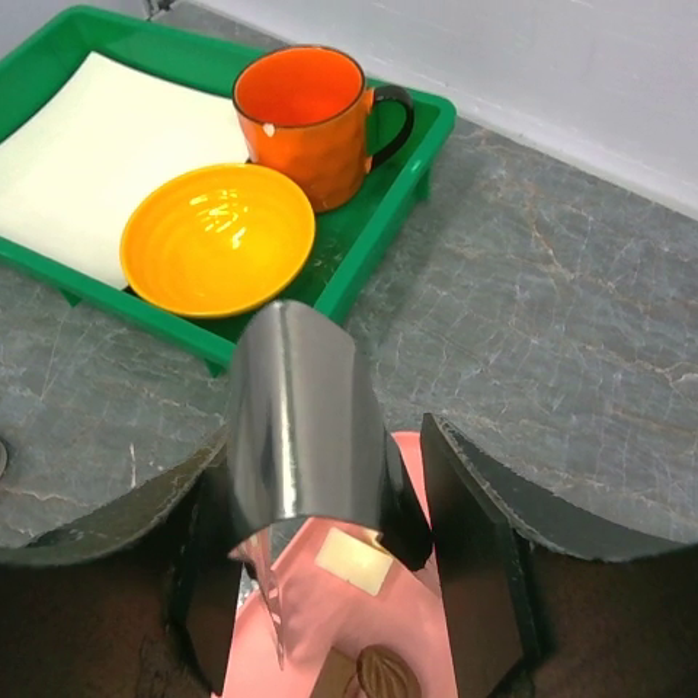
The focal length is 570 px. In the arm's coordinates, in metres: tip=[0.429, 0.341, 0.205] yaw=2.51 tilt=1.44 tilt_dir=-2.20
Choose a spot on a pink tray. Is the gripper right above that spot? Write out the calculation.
Pink tray: at (327, 614)
Where the gripper would land: (339, 429)
Error right in the image ≈ -0.018 m
Error up in the image ≈ -0.019 m
Image right, in the arm's axes = (cos(yaw), sin(yaw)) = (cos(2.51), sin(2.51)) = (-0.807, 0.590)
Image up, in the arm's axes = (-sin(yaw), cos(yaw)) = (-0.590, -0.807)
Move = error right × image right + error up × image up = -0.018 × (-0.807, 0.590) + (-0.019) × (-0.590, -0.807) = (0.026, 0.005) m
Target = tip + move = (0.429, 0.341) + (0.026, 0.005) = (0.455, 0.346) m
Length of the move = √(0.026² + 0.005²) = 0.026 m
Lined up (within 0.02 m)? 0.026 ≥ 0.02, so no
